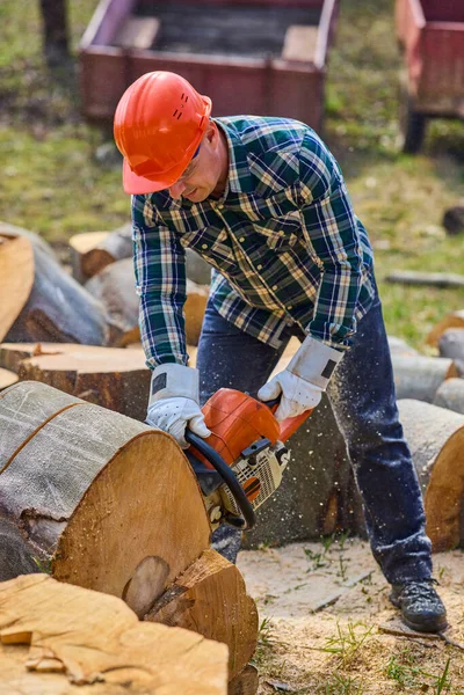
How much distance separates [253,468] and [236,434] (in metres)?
0.16

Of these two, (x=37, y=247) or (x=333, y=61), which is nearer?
(x=37, y=247)

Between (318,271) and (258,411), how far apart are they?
0.87m

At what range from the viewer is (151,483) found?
455cm

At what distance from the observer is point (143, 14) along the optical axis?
21.7 metres

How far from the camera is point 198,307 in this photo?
8.91m

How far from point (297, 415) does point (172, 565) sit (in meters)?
1.06

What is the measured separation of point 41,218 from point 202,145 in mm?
10756

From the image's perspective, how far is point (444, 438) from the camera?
6.98 meters

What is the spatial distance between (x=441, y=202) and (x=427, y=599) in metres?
11.1

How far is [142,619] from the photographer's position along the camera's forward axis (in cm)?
463

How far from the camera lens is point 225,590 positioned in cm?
486

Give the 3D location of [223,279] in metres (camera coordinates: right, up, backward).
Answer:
(-0.03, 0.24, -6.46)

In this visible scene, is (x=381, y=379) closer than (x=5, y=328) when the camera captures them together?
Yes

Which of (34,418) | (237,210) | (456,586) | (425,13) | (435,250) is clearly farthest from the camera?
(425,13)

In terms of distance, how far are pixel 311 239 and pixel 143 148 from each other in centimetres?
78

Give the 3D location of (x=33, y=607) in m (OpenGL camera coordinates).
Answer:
(-0.42, -0.56, -3.92)

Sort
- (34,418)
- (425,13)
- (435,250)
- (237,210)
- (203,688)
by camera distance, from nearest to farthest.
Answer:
1. (203,688)
2. (34,418)
3. (237,210)
4. (435,250)
5. (425,13)

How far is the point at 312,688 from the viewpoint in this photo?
544 cm

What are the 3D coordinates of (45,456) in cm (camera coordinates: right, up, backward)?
(-45, -27, -446)

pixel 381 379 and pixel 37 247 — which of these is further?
pixel 37 247

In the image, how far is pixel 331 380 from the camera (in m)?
6.27

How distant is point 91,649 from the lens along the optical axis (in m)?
3.66
